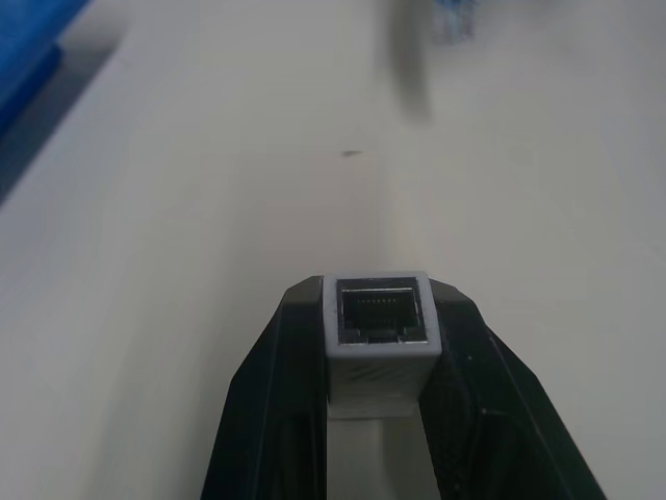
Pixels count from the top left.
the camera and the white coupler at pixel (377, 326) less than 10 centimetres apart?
Yep.
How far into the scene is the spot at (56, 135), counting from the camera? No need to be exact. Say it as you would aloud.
Sixteen centimetres.
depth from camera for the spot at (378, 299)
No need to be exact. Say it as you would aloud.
Eight centimetres.
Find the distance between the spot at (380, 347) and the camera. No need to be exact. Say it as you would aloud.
Seven centimetres.
